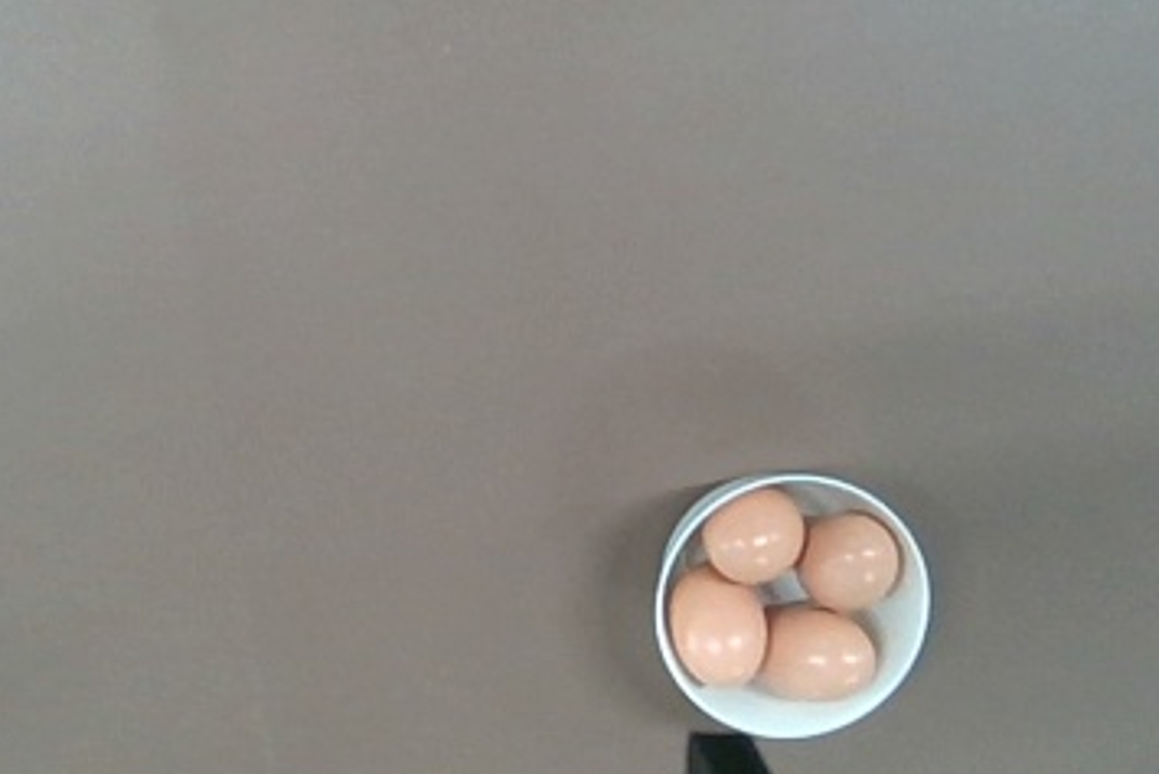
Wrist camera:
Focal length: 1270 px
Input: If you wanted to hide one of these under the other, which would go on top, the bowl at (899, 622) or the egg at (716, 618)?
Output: the bowl
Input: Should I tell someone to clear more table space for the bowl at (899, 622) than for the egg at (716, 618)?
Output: yes
